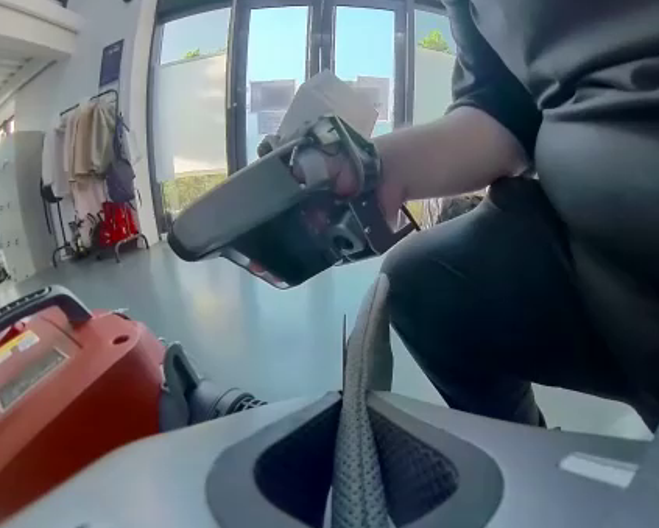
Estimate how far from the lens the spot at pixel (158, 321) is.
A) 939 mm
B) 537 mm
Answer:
A)
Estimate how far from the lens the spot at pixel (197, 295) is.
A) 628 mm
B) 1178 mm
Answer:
B)
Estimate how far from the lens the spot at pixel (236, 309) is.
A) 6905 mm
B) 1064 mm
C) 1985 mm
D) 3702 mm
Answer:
B)
